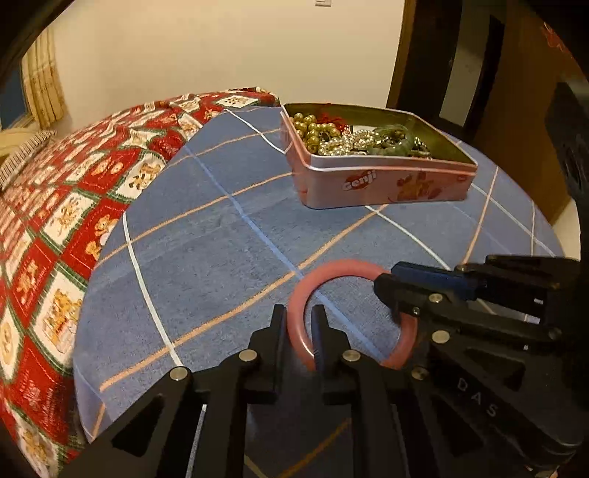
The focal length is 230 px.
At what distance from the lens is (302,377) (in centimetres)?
10.5

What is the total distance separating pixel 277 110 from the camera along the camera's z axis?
0.31m

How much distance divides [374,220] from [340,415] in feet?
0.47

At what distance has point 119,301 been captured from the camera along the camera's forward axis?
11.3cm

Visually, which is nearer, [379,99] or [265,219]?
[265,219]

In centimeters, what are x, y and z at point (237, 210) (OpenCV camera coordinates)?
(-4.7, -3.4, 17.4)

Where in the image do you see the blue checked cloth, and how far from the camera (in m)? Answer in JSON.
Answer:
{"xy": [206, 235], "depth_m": 0.156}

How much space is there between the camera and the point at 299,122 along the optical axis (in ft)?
0.76

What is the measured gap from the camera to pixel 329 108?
246 mm

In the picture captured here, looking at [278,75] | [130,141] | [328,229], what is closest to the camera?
[328,229]

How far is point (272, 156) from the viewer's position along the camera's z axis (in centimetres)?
22.8

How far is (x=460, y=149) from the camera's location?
19.5 cm

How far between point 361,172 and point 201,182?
14.2 centimetres

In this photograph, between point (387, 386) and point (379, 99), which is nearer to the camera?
point (387, 386)

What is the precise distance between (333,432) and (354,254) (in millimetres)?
115

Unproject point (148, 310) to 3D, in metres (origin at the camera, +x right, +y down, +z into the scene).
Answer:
(-0.090, 0.035, 0.114)

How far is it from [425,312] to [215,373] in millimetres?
93

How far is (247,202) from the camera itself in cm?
18.1
